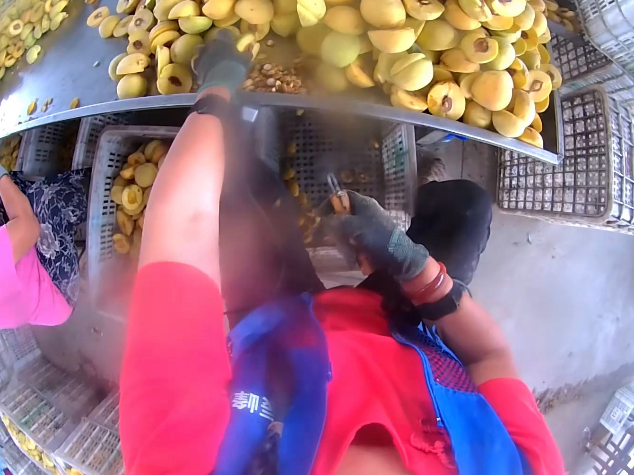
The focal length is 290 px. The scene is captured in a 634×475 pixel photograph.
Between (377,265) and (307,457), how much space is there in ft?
0.854

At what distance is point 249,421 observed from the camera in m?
0.173

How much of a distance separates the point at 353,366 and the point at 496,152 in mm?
967

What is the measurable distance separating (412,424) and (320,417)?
8.4 centimetres

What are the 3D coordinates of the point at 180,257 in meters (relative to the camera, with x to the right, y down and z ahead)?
(-0.129, 0.018, 0.254)

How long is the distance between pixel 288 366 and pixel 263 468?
9.6 cm

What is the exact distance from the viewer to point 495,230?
0.949 meters

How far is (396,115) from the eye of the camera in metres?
0.434

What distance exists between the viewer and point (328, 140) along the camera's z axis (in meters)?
0.877

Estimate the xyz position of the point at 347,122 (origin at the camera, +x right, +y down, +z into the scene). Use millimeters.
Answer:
(93, -365, 865)

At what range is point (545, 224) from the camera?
89.8 centimetres

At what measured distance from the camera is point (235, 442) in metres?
0.150

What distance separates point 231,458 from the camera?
13.8cm

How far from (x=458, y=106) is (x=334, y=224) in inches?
12.65

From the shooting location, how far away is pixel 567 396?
996 millimetres

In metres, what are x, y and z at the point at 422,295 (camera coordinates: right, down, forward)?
(0.139, 0.077, 0.364)

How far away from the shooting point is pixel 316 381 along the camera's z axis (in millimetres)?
216
